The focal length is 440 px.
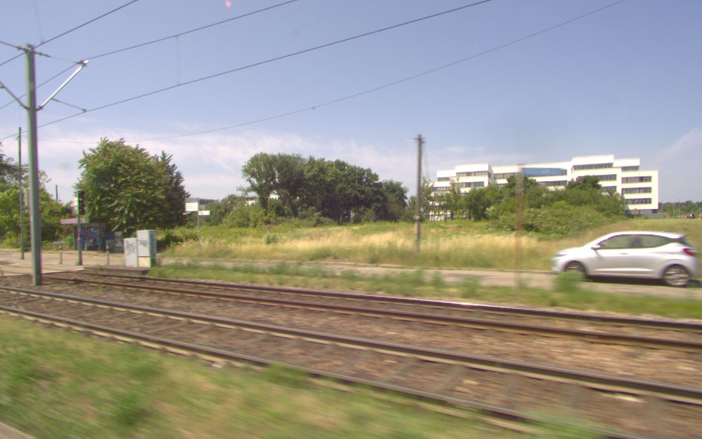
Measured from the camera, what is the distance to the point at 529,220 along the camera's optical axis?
32272mm

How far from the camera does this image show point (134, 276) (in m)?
15.2

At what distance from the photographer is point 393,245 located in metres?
20.7

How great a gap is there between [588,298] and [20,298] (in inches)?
543

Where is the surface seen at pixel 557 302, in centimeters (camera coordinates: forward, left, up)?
(913, -424, -165)

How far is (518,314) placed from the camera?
28.1ft

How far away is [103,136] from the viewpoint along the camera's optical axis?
106 ft

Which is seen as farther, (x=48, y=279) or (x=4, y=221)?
(x=4, y=221)

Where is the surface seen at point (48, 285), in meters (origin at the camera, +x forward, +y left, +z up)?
(13.03, 9.25, -1.94)

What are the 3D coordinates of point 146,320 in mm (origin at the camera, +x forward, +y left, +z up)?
(8488, 4058, -1917)

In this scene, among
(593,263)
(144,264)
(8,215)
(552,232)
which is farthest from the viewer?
(8,215)

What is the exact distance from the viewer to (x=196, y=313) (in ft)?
29.0

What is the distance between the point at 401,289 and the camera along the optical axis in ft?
35.5

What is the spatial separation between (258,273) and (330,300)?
4.51 m

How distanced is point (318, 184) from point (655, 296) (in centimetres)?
7114

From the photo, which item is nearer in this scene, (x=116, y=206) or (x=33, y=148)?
(x=33, y=148)

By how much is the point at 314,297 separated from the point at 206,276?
5.42 metres

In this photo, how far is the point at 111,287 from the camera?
12684 millimetres

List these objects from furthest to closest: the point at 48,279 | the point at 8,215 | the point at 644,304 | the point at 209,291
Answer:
the point at 8,215 → the point at 48,279 → the point at 209,291 → the point at 644,304

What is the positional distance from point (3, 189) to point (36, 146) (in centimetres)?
4262

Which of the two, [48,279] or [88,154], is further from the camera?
[88,154]

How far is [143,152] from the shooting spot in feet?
109

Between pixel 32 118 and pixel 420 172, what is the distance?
15186 mm
